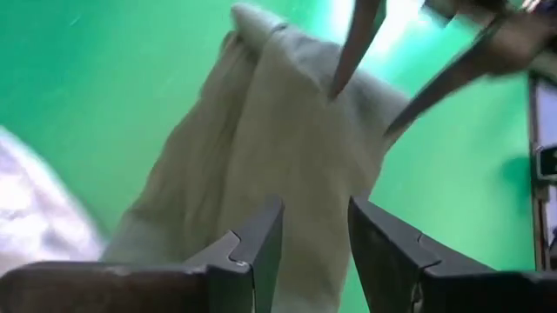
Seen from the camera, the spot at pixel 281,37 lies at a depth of 213 mm.
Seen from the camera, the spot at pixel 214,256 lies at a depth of 62 mm.
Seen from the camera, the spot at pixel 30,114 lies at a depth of 240 mm.
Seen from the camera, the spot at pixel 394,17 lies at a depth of 394 mm.
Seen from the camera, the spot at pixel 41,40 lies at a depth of 262 mm.
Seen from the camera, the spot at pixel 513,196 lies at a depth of 350 mm.
